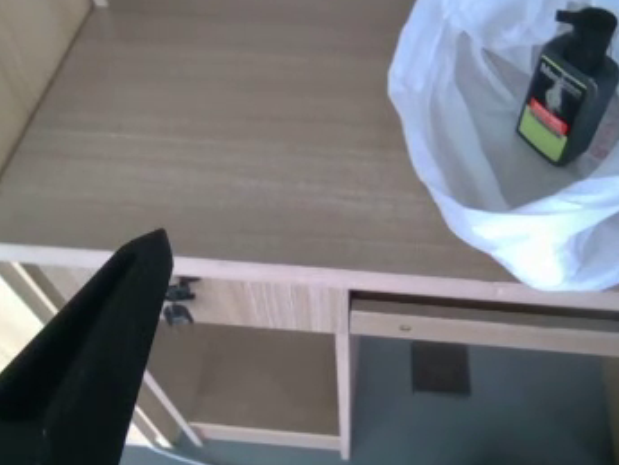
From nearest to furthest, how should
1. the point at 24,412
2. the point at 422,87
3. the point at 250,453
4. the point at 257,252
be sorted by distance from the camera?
the point at 24,412 < the point at 257,252 < the point at 422,87 < the point at 250,453

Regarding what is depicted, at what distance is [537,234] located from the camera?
38.5 cm

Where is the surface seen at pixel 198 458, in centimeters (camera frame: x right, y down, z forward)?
(-19.7, 40.5, 104.3)

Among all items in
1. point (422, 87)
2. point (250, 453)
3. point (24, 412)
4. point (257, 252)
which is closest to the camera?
point (24, 412)

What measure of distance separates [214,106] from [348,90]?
127mm

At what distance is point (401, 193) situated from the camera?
49.1cm

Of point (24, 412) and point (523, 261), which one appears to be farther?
point (523, 261)

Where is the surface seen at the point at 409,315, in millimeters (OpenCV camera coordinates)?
(92, 76, 529)

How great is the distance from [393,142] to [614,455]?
805mm

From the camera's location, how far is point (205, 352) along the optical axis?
1.02 meters

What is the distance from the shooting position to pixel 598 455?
1.00 metres

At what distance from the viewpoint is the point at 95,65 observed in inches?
23.58

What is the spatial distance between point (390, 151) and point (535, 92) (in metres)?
0.13

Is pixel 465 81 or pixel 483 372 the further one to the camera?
pixel 483 372

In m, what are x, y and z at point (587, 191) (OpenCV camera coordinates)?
(0.184, -0.027, 0.383)

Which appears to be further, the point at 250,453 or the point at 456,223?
the point at 250,453

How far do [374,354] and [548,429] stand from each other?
1.133 ft

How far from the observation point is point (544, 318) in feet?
1.72

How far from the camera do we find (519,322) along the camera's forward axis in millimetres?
522

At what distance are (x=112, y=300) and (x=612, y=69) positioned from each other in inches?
17.47

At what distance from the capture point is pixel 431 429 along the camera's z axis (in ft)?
3.42

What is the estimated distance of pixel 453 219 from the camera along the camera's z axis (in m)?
0.41

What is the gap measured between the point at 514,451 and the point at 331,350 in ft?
1.23
